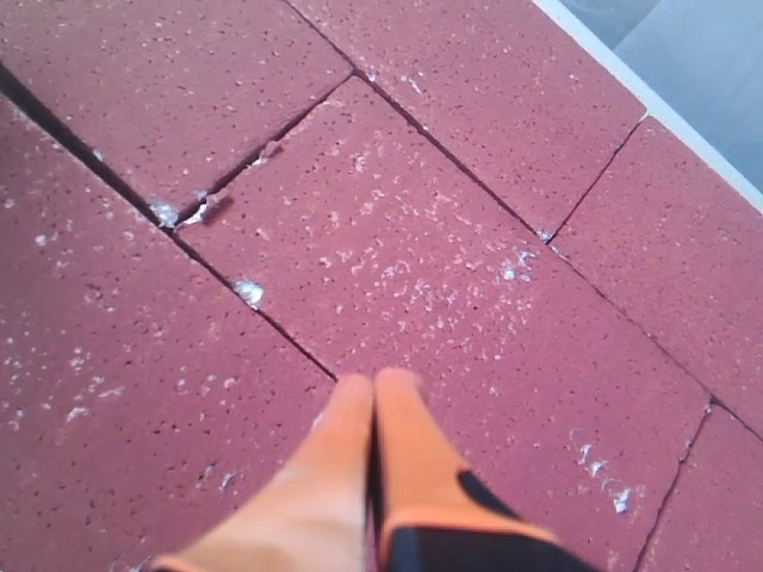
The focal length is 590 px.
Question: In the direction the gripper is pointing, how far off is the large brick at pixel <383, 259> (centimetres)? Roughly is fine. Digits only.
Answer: 14

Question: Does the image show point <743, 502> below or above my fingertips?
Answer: below

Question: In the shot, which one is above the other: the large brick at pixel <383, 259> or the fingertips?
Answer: the large brick at pixel <383, 259>

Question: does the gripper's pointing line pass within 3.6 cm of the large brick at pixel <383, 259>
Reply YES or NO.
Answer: YES

